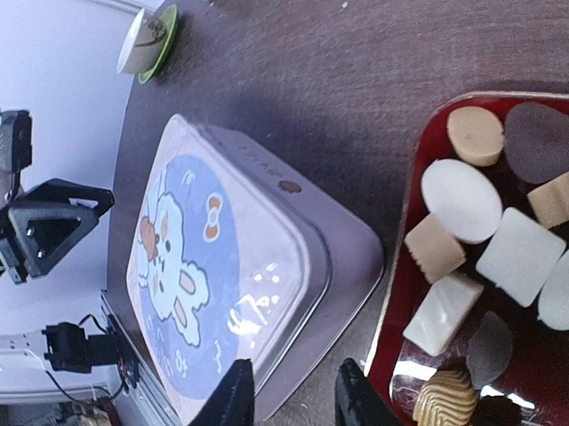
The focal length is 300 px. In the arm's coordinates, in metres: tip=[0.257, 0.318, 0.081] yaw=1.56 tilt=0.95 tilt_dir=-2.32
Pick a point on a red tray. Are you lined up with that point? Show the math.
Red tray: at (528, 368)
Spot straight below the gripper: (370, 341)
Gap right in the image ~ 0.070 m
Gap up in the image ~ -0.014 m
Image right, in the arm's axes = (cos(yaw), sin(yaw)) = (cos(1.56), sin(1.56)) = (0.011, 1.000)
Image up, in the arm's axes = (-sin(yaw), cos(yaw)) = (-1.000, 0.011)
Move = gap right * image right + gap up * image up = 0.070 * (0.011, 1.000) + (-0.014) * (-1.000, 0.011) = (0.015, 0.070) m
Target = tip + move = (0.257, 0.318) + (0.015, 0.070) = (0.272, 0.388) m
Distance to move = sqrt(0.015**2 + 0.070**2) = 0.072 m
Lined up (within 0.02 m)? 0.072 >= 0.02, so no
